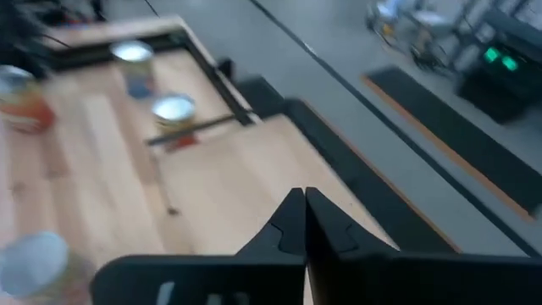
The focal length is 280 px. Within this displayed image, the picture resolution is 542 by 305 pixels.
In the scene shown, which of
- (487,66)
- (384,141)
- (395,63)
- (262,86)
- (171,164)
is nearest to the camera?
(171,164)

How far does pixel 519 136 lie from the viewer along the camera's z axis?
2.023 metres

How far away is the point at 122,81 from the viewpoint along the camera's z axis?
0.637 m

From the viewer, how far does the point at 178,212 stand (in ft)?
1.507

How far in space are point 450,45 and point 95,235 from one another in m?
3.392

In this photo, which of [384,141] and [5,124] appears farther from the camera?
[384,141]

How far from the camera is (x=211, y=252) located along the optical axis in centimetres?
42.6

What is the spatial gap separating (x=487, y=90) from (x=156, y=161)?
249.2 centimetres

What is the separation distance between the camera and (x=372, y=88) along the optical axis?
218.1 centimetres

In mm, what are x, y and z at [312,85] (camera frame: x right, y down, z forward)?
(294, -533, 2125)

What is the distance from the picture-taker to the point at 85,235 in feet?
1.363

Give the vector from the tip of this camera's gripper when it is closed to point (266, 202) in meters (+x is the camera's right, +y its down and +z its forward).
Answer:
(-0.025, 0.069, 0.382)

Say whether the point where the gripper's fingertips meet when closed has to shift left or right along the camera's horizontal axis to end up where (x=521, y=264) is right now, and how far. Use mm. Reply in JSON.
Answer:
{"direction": "right", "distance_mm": 21}

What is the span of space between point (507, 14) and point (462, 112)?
866mm

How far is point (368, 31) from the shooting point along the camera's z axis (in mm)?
2821

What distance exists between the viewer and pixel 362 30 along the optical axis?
2813mm

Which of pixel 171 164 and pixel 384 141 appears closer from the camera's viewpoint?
pixel 171 164

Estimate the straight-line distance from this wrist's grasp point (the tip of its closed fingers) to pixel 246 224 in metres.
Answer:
0.371

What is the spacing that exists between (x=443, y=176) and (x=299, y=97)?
3.518 feet

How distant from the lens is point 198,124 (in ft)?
1.758

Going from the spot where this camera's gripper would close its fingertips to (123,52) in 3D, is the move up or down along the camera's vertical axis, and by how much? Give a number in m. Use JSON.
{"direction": "up", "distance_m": 0.222}

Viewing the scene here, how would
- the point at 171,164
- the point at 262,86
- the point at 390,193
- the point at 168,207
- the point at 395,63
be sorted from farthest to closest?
the point at 395,63
the point at 390,193
the point at 262,86
the point at 171,164
the point at 168,207

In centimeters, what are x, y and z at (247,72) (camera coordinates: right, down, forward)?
(-20.5, -63.2, 212.5)

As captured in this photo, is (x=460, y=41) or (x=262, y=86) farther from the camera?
(x=460, y=41)

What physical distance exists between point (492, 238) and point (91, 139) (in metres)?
1.856

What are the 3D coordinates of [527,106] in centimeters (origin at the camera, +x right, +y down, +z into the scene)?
(181.4, -34.1, 194.5)

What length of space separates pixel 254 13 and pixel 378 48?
127.3cm
